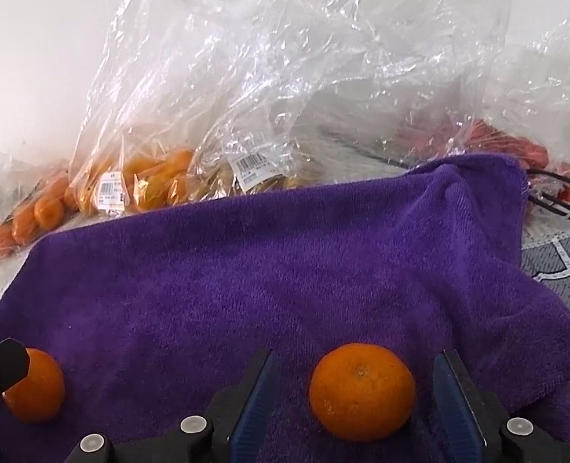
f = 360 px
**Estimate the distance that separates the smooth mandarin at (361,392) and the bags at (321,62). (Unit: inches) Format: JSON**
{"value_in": 8.1}

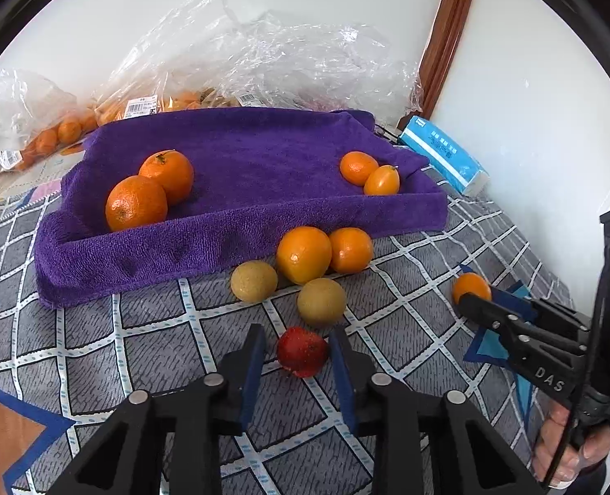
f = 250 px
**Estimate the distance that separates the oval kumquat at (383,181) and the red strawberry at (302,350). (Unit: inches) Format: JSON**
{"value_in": 6.6}

